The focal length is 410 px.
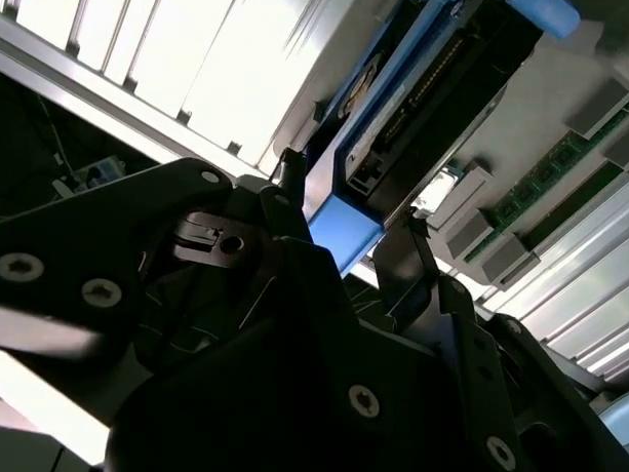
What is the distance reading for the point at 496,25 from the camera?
10.3 cm

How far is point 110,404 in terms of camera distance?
61 mm

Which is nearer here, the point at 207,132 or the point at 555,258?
the point at 207,132

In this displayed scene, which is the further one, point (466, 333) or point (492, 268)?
point (492, 268)

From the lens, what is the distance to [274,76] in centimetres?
25.9

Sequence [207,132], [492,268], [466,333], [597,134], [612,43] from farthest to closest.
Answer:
[492,268]
[207,132]
[597,134]
[612,43]
[466,333]

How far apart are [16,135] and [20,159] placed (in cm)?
7.2

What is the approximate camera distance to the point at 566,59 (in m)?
0.241

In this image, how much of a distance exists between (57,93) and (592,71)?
0.342m

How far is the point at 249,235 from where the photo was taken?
103 mm

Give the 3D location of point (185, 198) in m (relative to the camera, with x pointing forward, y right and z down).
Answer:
(0.093, -0.030, -0.009)

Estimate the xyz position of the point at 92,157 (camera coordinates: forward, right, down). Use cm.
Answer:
(115.2, -63.9, -22.7)

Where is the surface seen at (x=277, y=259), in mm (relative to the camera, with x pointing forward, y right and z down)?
(94, -9, 5)

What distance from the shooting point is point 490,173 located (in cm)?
27.1

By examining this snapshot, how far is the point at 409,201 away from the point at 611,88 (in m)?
0.194

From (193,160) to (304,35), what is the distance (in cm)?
17.4

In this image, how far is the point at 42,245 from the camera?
6.6cm

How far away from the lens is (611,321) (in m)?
0.350

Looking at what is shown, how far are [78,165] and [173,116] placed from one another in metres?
1.076

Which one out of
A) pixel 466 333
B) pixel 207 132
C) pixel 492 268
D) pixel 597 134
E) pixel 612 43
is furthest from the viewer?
pixel 492 268

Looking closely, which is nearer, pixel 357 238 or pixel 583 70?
pixel 357 238

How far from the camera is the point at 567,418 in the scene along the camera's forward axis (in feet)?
0.303

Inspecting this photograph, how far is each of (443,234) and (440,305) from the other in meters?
0.201
